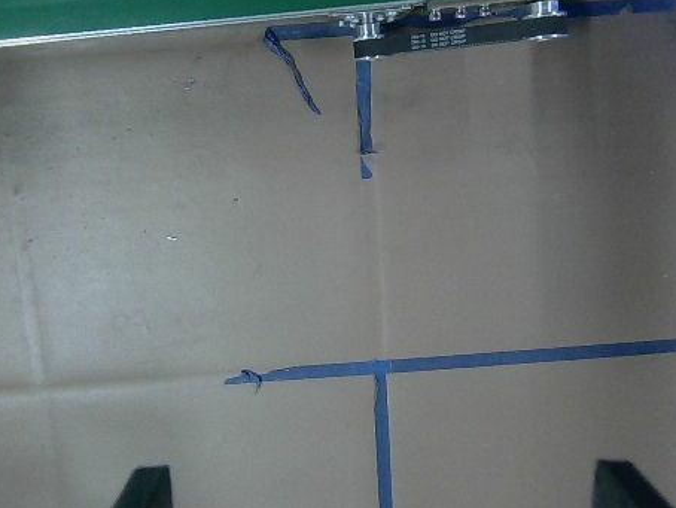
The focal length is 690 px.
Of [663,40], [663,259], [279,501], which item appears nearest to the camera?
[663,40]

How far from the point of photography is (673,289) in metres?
0.50

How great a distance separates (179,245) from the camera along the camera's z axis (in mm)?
485

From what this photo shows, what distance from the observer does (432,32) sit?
40.4 centimetres

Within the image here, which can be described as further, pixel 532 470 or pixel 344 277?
pixel 532 470

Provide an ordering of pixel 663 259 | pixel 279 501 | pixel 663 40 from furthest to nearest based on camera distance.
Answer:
pixel 279 501
pixel 663 259
pixel 663 40

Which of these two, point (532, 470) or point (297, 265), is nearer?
point (297, 265)

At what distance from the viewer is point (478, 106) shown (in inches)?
18.49

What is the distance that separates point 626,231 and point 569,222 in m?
0.04

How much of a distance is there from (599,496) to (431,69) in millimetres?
364

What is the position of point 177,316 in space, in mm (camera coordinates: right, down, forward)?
(-115, 45, 496)

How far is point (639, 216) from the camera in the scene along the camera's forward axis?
1.600 ft

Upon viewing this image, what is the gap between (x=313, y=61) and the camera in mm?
461

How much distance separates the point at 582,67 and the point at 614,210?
0.10m

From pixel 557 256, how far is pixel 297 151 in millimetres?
198

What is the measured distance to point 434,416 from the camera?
515 millimetres

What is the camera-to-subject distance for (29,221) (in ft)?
1.57

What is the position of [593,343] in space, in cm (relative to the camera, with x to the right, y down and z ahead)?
(18.5, 6.5, 50.7)

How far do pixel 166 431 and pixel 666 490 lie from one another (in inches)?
14.89

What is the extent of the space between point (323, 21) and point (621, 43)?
20.0cm

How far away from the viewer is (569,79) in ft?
1.53

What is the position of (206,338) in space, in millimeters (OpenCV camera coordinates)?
(-95, 61, 500)

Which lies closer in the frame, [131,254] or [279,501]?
[131,254]
